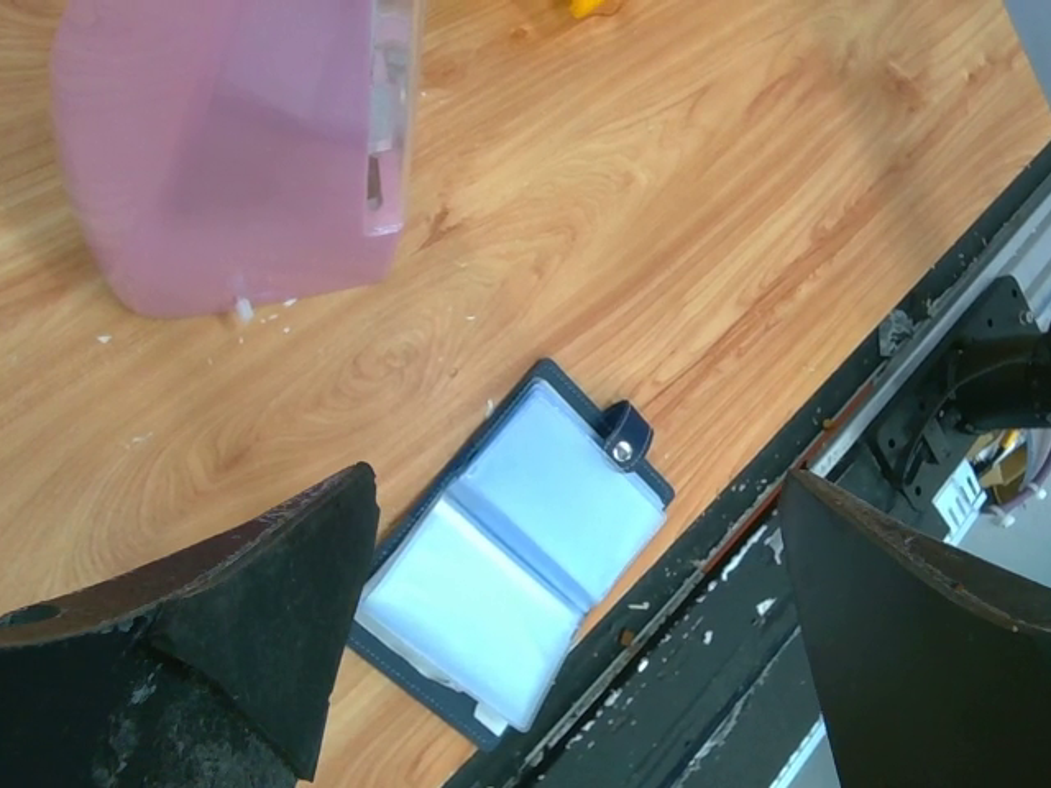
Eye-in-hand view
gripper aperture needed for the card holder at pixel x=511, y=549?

Approximately 99 millimeters

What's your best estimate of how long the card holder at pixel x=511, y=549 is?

Approximately 157 millimeters

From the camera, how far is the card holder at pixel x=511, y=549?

Approximately 326 millimeters

